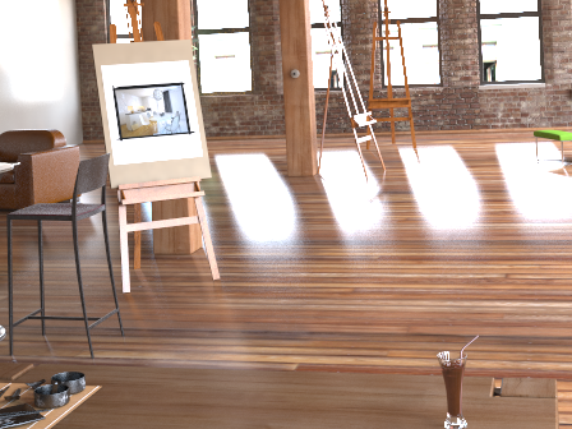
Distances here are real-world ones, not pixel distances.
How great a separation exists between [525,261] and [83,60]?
11907 millimetres

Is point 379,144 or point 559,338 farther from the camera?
point 379,144

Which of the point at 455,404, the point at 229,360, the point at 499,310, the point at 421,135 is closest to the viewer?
the point at 455,404

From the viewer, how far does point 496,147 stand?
14629 millimetres

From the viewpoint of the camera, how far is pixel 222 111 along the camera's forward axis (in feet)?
58.2

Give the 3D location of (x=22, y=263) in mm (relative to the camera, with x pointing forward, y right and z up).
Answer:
(8289, -1920, -356)

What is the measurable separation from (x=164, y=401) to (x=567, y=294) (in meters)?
3.93

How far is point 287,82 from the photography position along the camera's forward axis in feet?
40.9

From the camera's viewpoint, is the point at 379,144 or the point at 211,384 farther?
the point at 379,144

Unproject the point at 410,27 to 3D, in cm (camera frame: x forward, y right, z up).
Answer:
(1701, 189, 282)

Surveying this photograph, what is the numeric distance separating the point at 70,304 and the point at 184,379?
143 inches

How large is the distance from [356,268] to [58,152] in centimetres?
448

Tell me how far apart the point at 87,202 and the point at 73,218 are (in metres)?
5.75

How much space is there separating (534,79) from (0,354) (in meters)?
12.3

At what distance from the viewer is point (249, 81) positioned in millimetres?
17712

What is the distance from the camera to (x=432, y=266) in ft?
24.8

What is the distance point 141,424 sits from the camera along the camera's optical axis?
120 inches

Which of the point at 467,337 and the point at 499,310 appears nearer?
the point at 467,337

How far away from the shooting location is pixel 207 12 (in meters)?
17.7

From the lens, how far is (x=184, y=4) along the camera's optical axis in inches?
323

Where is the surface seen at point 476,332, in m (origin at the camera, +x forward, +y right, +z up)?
(5.92, 0.96, -0.59)

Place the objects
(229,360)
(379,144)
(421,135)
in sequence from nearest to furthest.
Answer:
1. (229,360)
2. (379,144)
3. (421,135)

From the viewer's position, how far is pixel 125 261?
719cm
